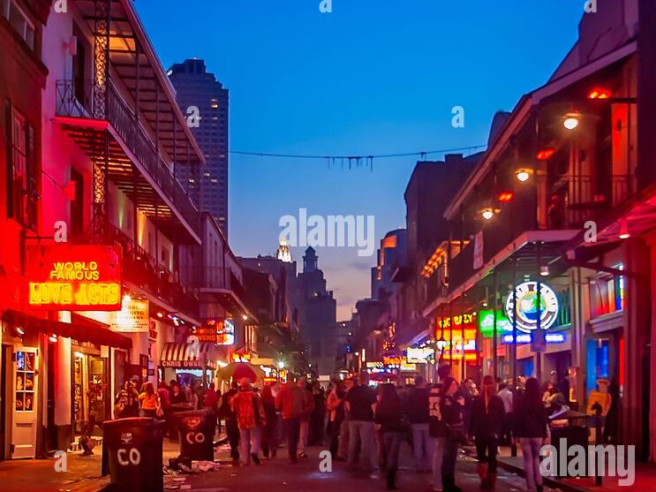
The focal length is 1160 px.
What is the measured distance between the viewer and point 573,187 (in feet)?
92.3

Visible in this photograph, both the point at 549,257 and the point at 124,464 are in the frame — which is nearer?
the point at 124,464

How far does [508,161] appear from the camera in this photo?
36.5 metres

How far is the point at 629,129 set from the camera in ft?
79.4

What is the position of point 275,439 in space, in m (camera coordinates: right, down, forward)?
(-1.24, 4.61, 27.44)

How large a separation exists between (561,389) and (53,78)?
14227 mm

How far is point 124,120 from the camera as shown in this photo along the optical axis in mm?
32995

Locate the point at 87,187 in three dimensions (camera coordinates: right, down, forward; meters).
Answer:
(-6.24, -1.51, 30.05)

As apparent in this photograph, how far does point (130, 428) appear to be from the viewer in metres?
16.6

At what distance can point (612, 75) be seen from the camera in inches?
1019

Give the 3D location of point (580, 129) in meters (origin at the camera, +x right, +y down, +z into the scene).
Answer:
(6.12, -2.82, 28.10)

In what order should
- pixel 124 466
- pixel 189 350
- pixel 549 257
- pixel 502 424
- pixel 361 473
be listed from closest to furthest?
pixel 124 466
pixel 361 473
pixel 502 424
pixel 549 257
pixel 189 350

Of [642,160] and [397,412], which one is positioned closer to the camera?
[397,412]

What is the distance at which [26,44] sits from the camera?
75.3 ft

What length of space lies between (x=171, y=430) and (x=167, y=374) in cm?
1362

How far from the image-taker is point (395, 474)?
1781 centimetres

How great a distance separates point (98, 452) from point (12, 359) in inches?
200

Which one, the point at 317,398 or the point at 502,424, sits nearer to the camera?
the point at 502,424

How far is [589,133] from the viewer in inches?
1091

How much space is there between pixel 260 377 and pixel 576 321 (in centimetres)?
3262

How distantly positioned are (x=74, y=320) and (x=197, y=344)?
90.5 feet

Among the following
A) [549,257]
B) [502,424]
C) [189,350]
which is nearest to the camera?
[502,424]

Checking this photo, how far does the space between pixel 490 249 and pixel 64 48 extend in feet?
47.8
